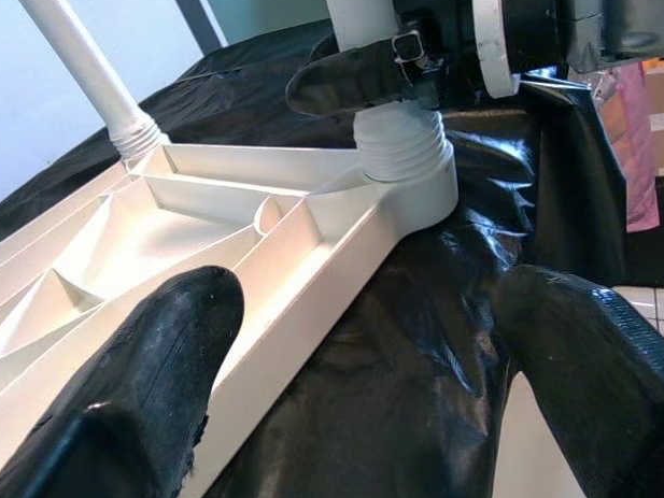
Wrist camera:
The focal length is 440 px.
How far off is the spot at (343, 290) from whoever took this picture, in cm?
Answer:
approx. 22.0 cm
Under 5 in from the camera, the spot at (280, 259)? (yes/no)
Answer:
no
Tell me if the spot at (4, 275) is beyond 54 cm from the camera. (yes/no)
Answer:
no
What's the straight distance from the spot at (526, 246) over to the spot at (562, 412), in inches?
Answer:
approx. 7.2 in
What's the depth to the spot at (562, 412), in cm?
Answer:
approx. 7.8 cm
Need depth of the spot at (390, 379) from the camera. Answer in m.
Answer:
approx. 0.183 m
